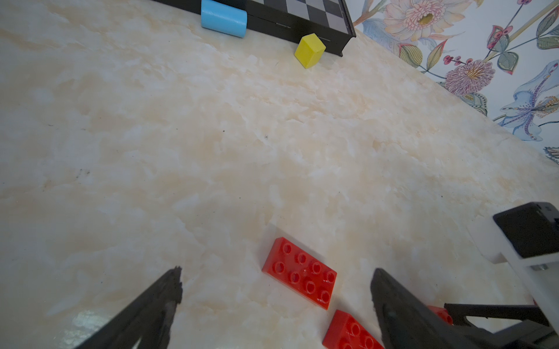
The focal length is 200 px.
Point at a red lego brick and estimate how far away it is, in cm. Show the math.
Position in the image: (292, 265)
Opposite edges: (270, 252), (332, 290)
Size in pixels = √((332 - 270)² + (290 - 252)²) = 73 px
Actual size ≈ 6.7 cm
Distance from the camera = focal length · actual size / size in pixels = 200 · 6.7 / 73 = 18.4 cm
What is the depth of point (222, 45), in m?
0.266
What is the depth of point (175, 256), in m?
0.164
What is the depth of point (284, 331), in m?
0.171
